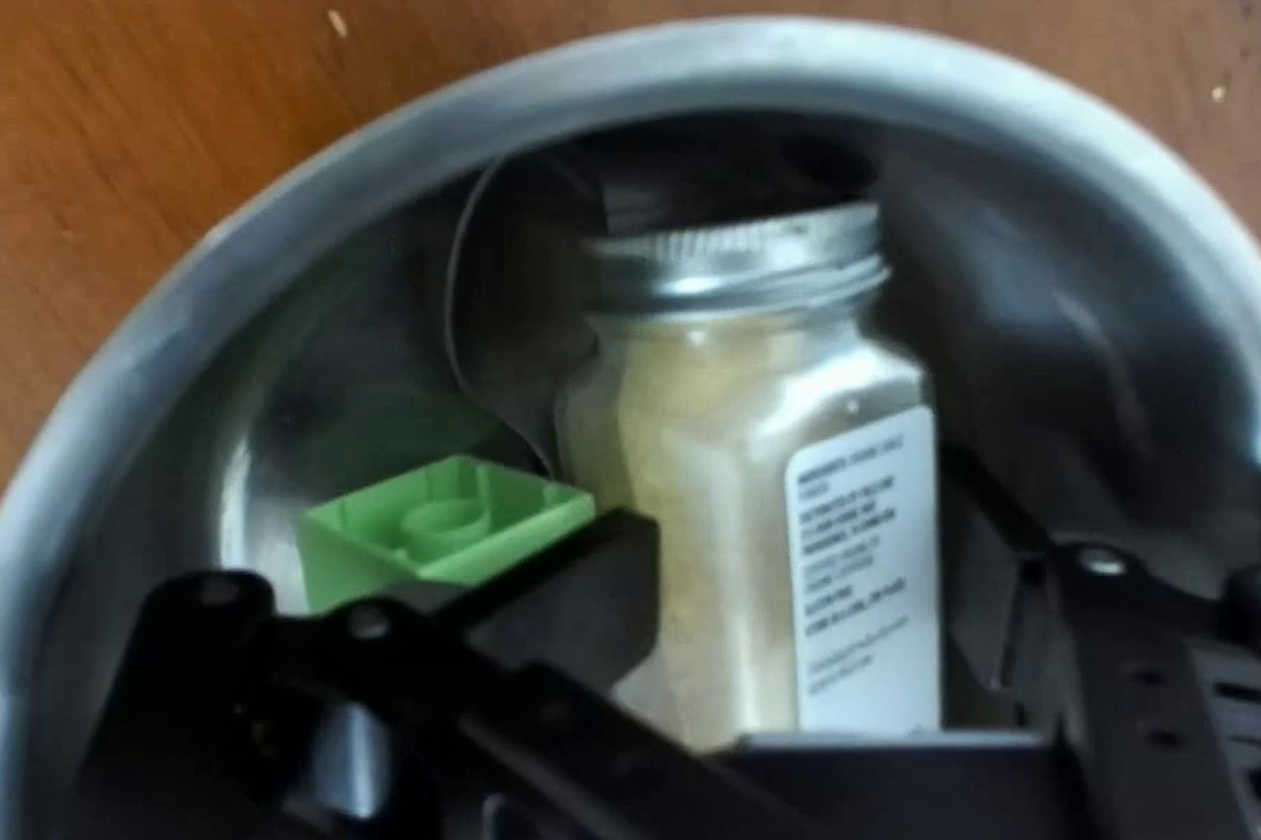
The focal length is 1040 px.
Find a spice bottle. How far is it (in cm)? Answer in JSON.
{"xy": [740, 400], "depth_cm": 14.1}
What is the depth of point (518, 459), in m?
0.182
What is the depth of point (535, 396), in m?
0.177
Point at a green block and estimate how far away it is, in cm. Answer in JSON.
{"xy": [444, 524], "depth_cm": 14.9}
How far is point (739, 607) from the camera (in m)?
0.145
